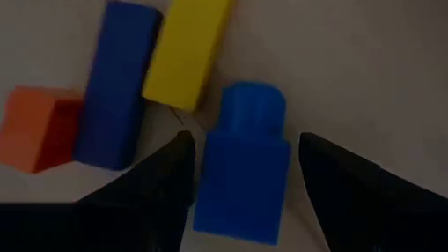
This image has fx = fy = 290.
Prompt: Can the hand, opened 2 in, get around the small blue plastic brick at pixel (113, 100)? (Y/N)
Response: Y

Prompt: How far from the camera would you say the small blue plastic brick at pixel (113, 100) is, in inches?
Response: That's 5.0 in.

Prompt: How far is the long yellow bar from where the picture was taken, in inches?
Response: I'd estimate 4.8 in.

Prompt: How long is it, the small blue plastic brick at pixel (113, 100), in inches?
Response: My estimate is 2.9 in.

